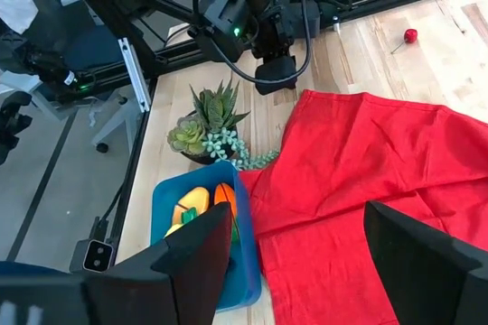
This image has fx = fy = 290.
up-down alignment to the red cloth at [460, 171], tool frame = Down by 8.4 cm
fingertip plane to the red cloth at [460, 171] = 24.5 cm
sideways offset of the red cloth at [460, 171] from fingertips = Right by 22.4 cm
